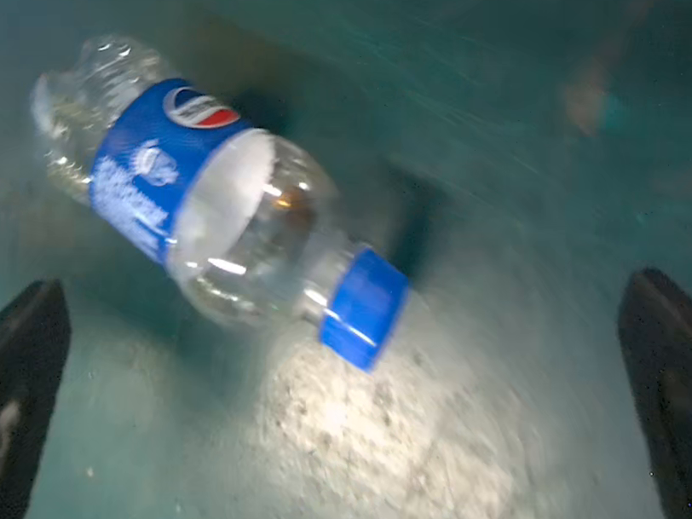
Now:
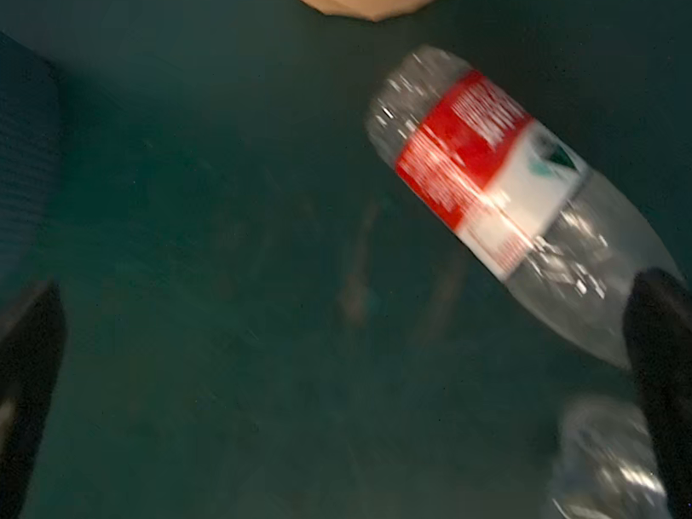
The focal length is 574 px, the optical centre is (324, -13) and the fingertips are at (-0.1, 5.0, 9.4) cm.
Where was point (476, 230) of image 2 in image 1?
out of view
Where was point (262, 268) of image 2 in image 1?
[451, 17]
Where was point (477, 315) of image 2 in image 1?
out of view
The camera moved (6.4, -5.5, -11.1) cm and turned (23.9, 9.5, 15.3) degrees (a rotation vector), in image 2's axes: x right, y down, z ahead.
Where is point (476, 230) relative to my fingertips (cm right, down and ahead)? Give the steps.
Same point in image 1: out of view, so can't triangulate
Depth by eye ≈ 24.7 cm
Right of the camera ≈ 6.6 cm
Down from the camera ≈ 9.8 cm
Offset = (right, down, depth) - fingertips = (6.6, 9.8, 24.7) - (-0.1, 5.0, 9.4) = (6.7, 4.8, 15.3) cm
Between the fingers? no
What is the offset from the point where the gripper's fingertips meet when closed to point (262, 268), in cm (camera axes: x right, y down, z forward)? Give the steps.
Same point in image 1: (451, 17)
Lens distortion: small
Corrected for the turn = (451, 17) rotated by (-23.9, -9.5, -15.3) degrees = (399, 245)
Shift in x = 399 - 262 = 137 px
Pixels from centre = 399 - 324 = 75 px
Depth = (focal length · move right - pixels from centre · move ahead) / shift = (574 · 6.4 - 75 · (-11.1)) / 137 = (3673.6 - (-832.5)) / 137 = 4506.1 / 137 = 32.9 cm
Right of the camera ≈ -3.5 cm
Down from the camera ≈ 15.1 cm
Offset = (right, down, depth) - fingertips = (-3.5, 15.1, 32.9) - (-0.1, 5.0, 9.4) = (-3.4, 10.1, 23.5) cm
Between the fingers? no
